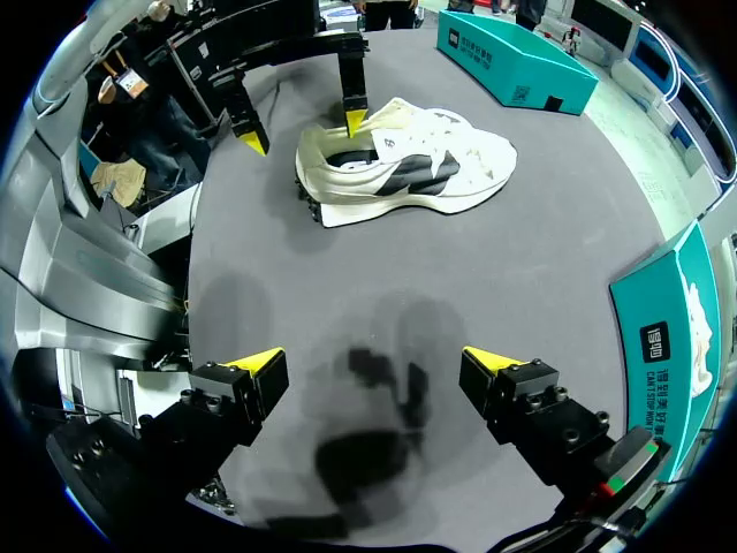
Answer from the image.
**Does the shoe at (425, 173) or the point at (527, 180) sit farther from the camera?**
Of the shoe at (425, 173) and the point at (527, 180), the camera is farther from the point at (527, 180).

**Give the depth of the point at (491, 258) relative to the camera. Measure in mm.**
In this image, the depth of the point at (491, 258) is roughly 272 mm.

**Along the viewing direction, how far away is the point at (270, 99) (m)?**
The point at (270, 99) has a depth from the camera of 0.438 m.

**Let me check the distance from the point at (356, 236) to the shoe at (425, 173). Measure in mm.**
The 3D distance between the point at (356, 236) and the shoe at (425, 173) comes to 111 mm.

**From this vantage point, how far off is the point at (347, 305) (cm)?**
Looking through the camera, the point at (347, 305) is about 26.5 cm away.

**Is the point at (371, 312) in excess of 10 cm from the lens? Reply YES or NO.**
YES

